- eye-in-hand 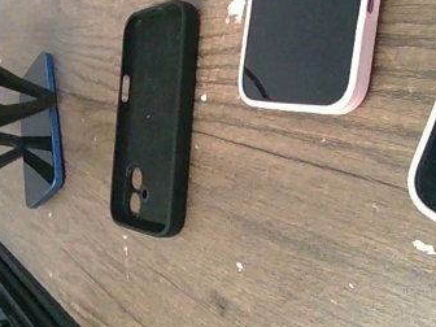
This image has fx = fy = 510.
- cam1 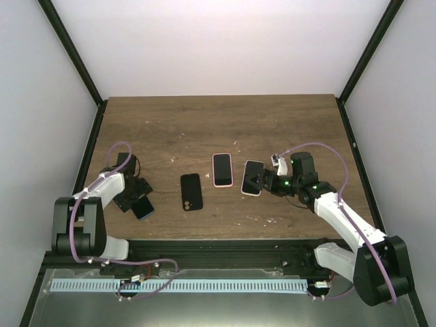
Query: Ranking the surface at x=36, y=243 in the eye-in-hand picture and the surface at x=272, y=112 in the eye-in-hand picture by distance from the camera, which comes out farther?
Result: The surface at x=36, y=243 in the eye-in-hand picture
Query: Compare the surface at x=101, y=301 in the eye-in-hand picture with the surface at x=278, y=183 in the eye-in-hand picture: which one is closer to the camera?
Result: The surface at x=278, y=183 in the eye-in-hand picture
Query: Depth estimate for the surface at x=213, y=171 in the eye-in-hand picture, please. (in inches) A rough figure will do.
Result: Approximately 12 inches
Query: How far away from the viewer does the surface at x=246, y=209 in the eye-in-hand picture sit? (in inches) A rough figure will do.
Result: Approximately 11 inches
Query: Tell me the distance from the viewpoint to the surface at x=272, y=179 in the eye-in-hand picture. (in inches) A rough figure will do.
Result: Approximately 10 inches
